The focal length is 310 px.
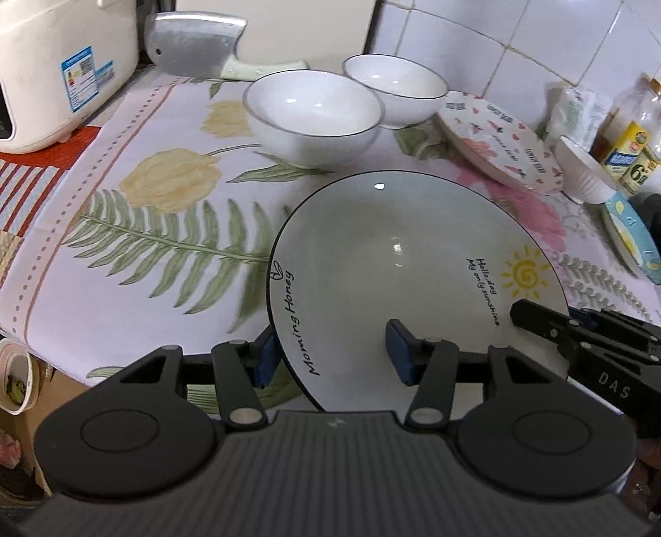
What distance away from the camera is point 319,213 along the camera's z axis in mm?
177

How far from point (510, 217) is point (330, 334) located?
155mm

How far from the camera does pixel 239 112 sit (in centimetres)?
28.7

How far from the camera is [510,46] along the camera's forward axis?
312mm

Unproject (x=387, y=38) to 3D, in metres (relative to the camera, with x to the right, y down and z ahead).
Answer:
(0.072, -0.300, 0.342)

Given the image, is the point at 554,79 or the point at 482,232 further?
the point at 554,79

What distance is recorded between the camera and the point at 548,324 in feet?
0.480

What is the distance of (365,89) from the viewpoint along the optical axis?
10.15 inches

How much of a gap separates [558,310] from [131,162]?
1.170ft

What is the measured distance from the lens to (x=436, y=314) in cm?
18.4

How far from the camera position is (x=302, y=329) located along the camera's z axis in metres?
0.139

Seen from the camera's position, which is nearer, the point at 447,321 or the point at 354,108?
the point at 447,321

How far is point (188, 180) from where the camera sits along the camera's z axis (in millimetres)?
227

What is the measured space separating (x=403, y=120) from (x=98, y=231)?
0.301 meters

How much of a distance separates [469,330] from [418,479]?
15.3 centimetres

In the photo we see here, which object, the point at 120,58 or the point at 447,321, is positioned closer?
the point at 447,321

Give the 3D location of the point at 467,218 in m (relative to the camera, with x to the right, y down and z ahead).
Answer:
(0.095, -0.028, 0.207)

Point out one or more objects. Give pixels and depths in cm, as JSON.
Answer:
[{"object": "counter", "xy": [136, 264], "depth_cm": 17.8}]
